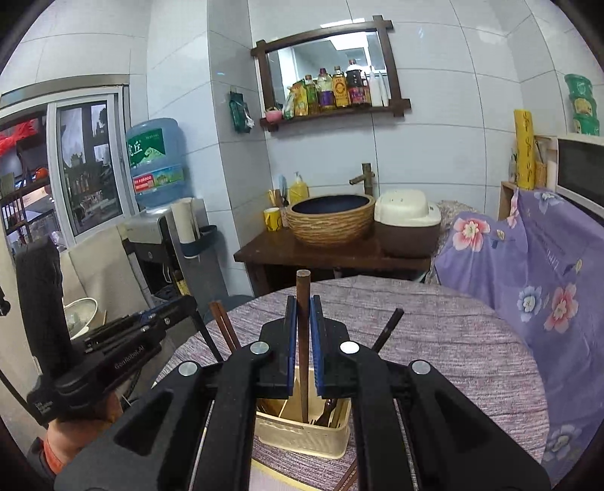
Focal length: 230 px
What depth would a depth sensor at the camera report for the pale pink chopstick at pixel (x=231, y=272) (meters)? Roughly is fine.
Pale pink chopstick not visible
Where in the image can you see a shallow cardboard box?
Not visible
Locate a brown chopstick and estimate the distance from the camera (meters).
(x=303, y=298), 0.12 m
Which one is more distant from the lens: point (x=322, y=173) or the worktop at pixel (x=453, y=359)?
Point (x=322, y=173)
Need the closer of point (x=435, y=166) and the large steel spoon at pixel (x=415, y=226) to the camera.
Not found
